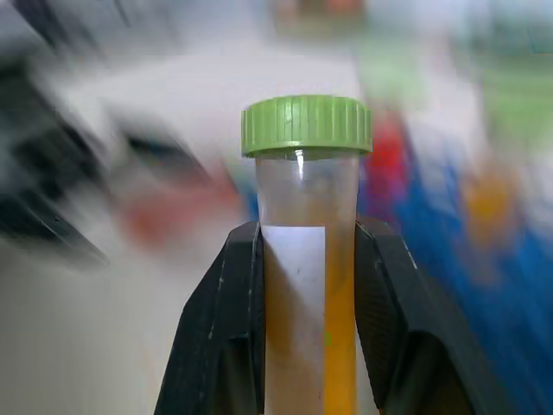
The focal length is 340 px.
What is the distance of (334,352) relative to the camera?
80 millimetres

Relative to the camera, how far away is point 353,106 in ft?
0.241

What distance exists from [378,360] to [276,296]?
0.082 ft

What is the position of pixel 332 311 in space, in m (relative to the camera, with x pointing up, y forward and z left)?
(-0.024, 0.078, -0.013)

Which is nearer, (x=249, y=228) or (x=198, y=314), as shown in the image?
(x=198, y=314)

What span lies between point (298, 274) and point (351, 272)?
0.56 inches

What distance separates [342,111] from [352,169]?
1.4cm

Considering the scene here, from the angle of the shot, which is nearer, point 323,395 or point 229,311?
point 229,311

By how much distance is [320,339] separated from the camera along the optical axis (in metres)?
0.078

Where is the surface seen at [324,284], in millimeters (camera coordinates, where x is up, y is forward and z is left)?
(-18, 77, -11)

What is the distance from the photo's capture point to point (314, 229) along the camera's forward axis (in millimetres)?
75

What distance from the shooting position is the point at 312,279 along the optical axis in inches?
2.98

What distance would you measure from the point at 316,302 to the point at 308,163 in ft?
0.101

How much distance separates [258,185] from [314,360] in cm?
4.3

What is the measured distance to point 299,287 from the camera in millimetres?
76

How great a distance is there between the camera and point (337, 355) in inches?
3.17

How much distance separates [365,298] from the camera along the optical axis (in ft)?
0.247

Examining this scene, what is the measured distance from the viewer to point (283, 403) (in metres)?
0.082

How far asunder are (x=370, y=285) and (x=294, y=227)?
20 mm

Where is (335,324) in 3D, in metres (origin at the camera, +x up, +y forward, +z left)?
(-0.028, 0.079, -0.014)
